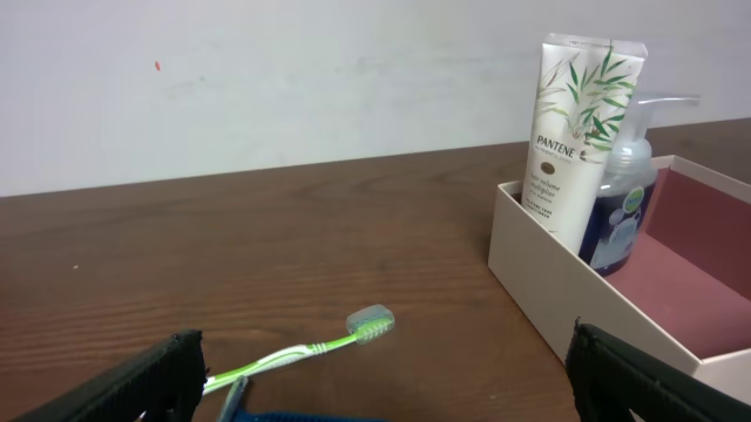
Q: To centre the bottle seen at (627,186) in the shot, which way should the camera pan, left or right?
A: right
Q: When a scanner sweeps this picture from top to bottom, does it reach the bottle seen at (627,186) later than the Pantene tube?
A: yes
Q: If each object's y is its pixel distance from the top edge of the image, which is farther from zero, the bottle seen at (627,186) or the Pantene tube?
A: the bottle
